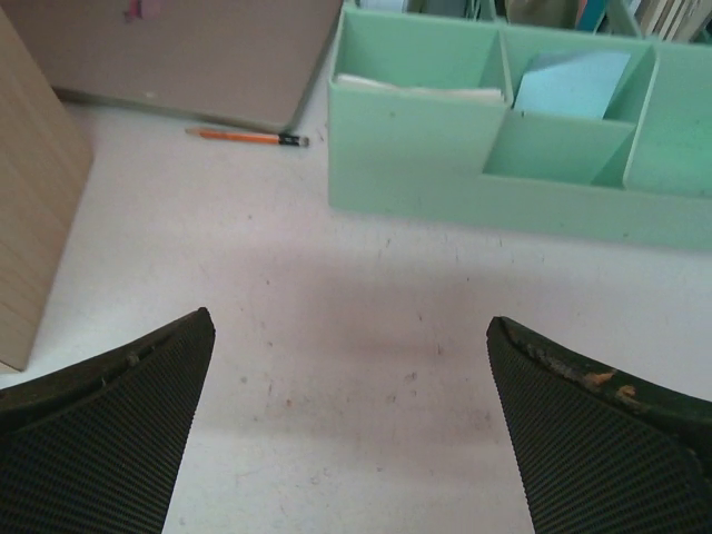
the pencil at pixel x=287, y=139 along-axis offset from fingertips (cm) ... 18
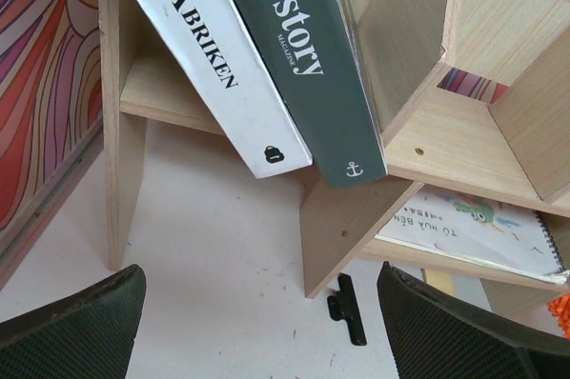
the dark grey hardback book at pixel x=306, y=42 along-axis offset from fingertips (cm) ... 9
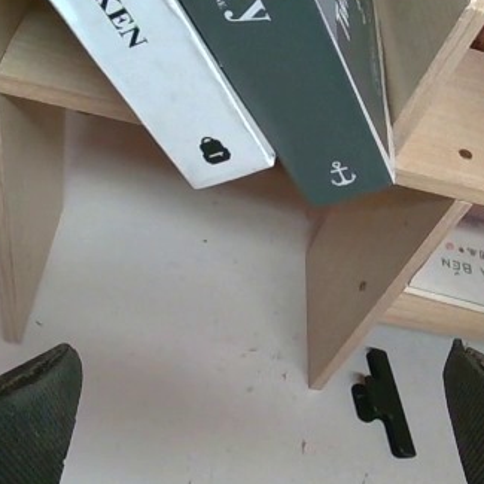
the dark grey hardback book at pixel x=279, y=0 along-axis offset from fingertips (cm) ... 10
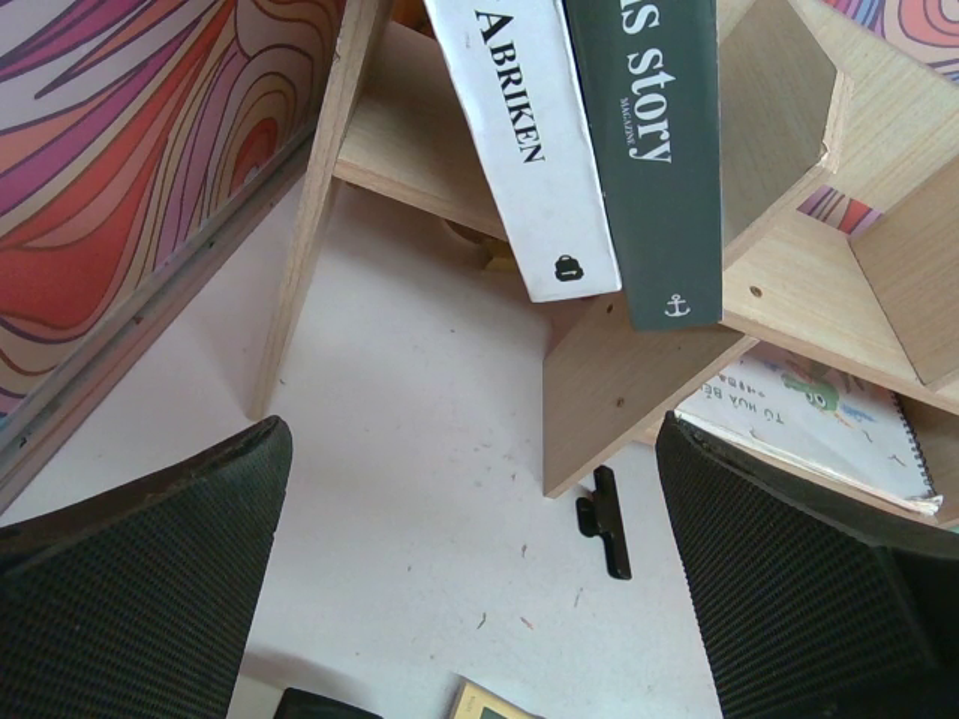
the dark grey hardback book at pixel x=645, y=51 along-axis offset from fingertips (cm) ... 9
